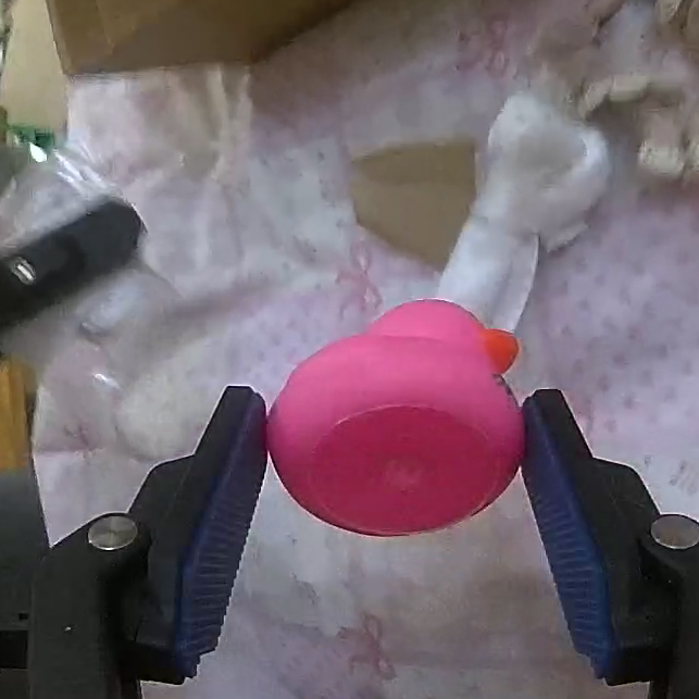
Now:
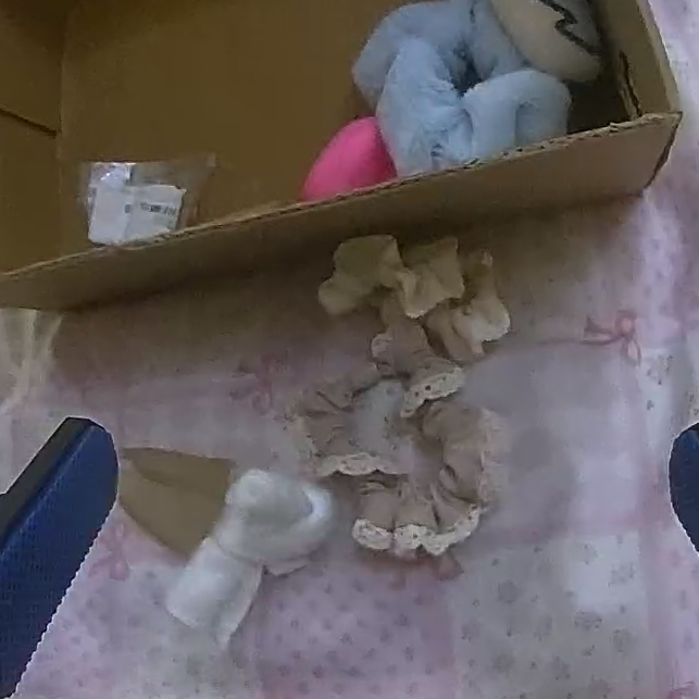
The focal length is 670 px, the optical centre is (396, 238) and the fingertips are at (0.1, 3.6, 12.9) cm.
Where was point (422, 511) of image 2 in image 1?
out of view
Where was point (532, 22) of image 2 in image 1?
out of view
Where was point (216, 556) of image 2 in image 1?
[482, 239]
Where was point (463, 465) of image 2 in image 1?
out of view
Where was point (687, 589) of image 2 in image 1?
out of view
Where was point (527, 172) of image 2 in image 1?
out of view
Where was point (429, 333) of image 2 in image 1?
out of view
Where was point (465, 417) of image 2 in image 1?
out of view
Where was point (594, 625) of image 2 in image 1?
out of view
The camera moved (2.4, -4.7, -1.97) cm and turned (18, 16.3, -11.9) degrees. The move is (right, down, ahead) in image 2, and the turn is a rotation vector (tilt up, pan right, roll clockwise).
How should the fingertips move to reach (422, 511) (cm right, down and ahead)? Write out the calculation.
In image 1: out of view, so can't triangulate
Estimated depth ≈ 18.1 cm
Right of the camera ≈ 0.8 cm
Down from the camera ≈ 7.8 cm
Offset = (right, down, depth) - fingertips = (0.8, 7.8, 18.1) - (0.1, 3.6, 12.9) = (0.7, 4.2, 5.2) cm
If I closed now, would that point be between the fingertips? no
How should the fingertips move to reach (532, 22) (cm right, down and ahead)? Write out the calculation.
In image 1: out of view, so can't triangulate
Estimated depth ≈ 21.9 cm
Right of the camera ≈ 4.7 cm
Down from the camera ≈ -7.5 cm
Offset = (right, down, depth) - fingertips = (4.7, -7.5, 21.9) - (0.1, 3.6, 12.9) = (4.6, -11.1, 9.0) cm
If I closed now, would that point be between the fingertips? no
